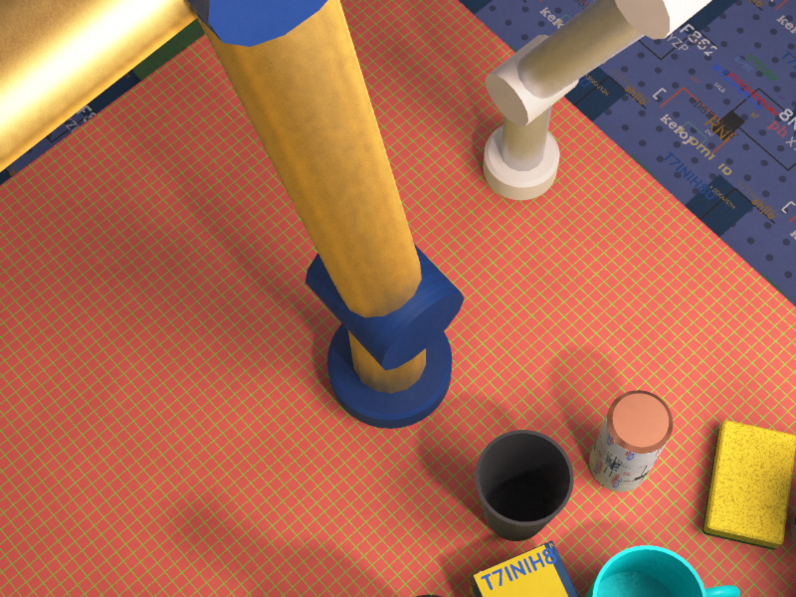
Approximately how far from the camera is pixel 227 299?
1270mm

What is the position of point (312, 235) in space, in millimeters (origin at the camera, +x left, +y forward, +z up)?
(55, 871, 41)

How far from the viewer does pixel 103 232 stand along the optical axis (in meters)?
1.300

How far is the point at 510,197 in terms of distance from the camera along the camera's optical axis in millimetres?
1297

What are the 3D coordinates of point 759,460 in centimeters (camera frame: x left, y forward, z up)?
(-31.6, 117.4, -14.1)

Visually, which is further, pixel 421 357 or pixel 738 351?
pixel 738 351

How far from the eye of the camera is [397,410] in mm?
1189

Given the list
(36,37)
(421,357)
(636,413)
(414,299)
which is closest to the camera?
(36,37)

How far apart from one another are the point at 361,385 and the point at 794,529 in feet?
1.304

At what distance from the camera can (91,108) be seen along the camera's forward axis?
7.669ft

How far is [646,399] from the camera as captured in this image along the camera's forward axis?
1.085 m

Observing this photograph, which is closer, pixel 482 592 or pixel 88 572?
pixel 482 592

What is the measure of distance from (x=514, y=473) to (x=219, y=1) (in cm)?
72.6

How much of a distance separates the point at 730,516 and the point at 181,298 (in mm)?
538

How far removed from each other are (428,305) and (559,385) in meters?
0.265

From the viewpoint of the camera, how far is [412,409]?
1.189 meters

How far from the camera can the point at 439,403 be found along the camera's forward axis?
121.7 cm
